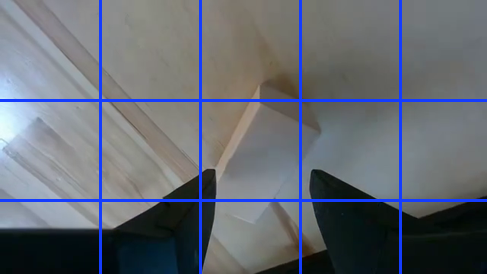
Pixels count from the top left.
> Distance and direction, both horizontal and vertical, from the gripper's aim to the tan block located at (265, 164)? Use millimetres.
0 millimetres to the left / 4 millimetres up
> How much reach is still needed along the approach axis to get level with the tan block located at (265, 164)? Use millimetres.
10 millimetres
